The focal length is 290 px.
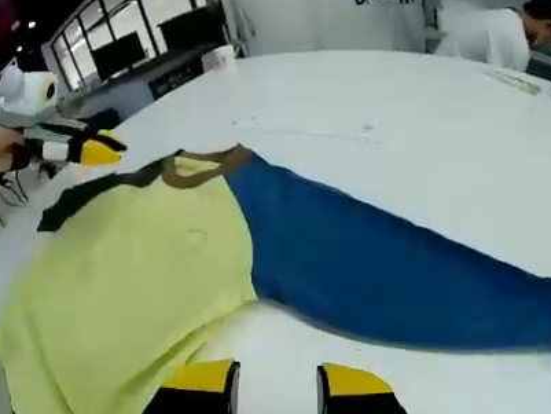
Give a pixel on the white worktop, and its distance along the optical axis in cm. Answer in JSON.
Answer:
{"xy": [471, 162], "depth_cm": 29.2}

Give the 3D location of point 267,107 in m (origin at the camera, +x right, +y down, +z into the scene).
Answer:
(-0.015, -0.188, 0.530)

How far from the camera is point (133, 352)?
0.618 ft

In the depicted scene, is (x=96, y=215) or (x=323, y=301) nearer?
(x=323, y=301)

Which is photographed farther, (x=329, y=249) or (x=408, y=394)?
(x=329, y=249)

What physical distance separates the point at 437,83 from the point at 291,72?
0.375 metres

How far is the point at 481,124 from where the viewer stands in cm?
36.0

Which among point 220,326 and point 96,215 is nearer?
point 220,326

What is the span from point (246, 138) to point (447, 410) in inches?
16.49

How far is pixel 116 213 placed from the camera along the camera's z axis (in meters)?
0.347

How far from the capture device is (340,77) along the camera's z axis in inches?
24.02

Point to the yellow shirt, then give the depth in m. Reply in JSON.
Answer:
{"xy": [135, 278], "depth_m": 0.251}

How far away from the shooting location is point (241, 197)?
30.5cm

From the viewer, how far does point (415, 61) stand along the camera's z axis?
679 mm

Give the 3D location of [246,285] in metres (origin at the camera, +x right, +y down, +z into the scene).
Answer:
(-0.021, 0.057, 0.207)

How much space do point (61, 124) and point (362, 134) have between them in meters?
0.409

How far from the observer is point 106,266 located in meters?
0.272

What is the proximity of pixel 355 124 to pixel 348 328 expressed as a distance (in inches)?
12.34

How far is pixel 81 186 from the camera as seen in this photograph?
1.353 feet
